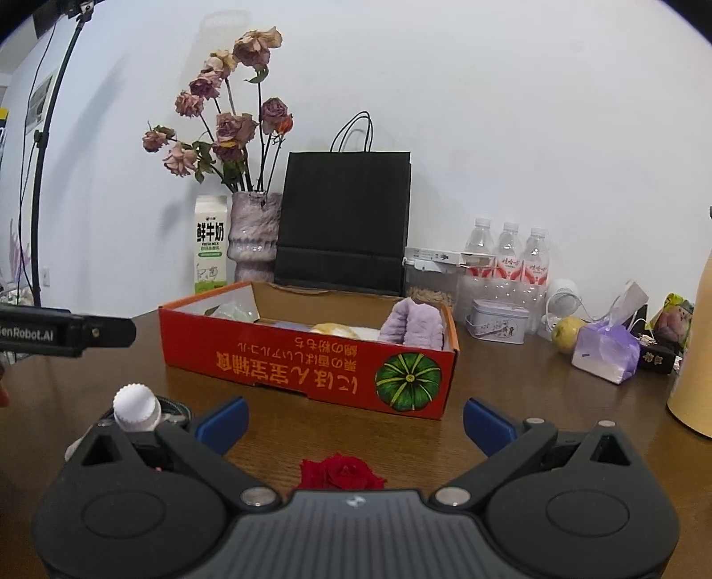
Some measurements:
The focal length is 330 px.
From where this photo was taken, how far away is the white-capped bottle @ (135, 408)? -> Around 20.2 centimeters.
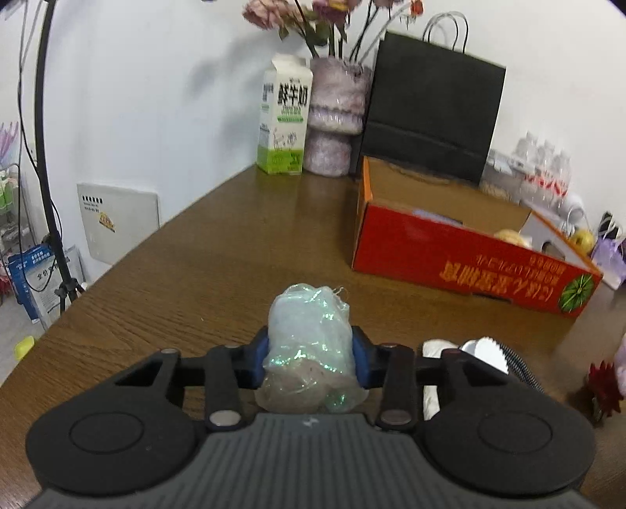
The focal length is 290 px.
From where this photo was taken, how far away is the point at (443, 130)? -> Around 48.8 centimeters.
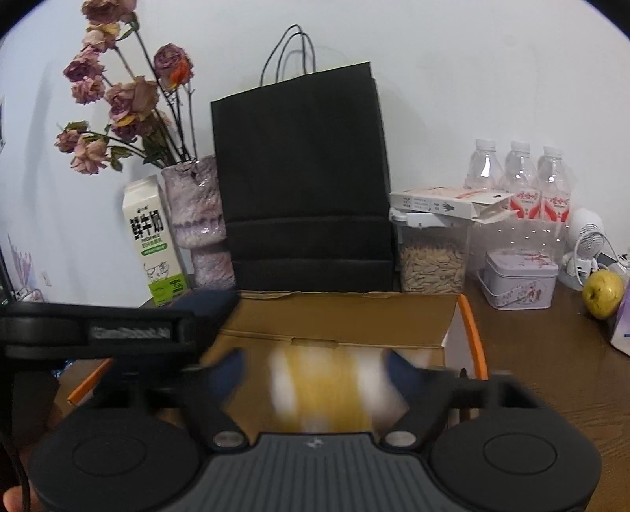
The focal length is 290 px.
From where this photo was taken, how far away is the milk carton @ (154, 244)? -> Around 45.9 centimeters.
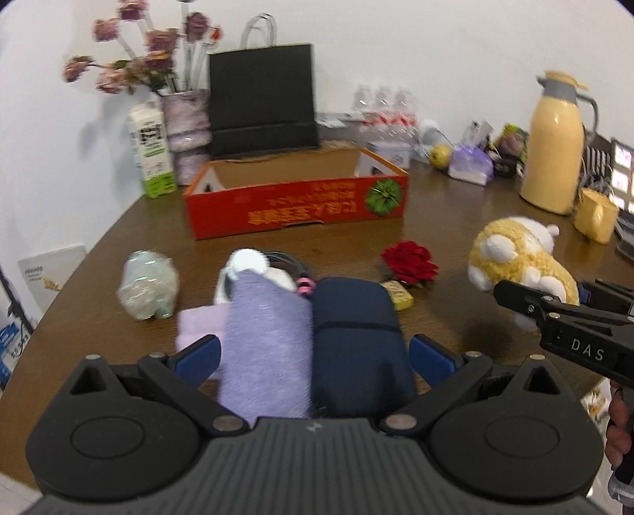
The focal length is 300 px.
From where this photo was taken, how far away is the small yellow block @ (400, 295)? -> Around 27.6 centimeters.
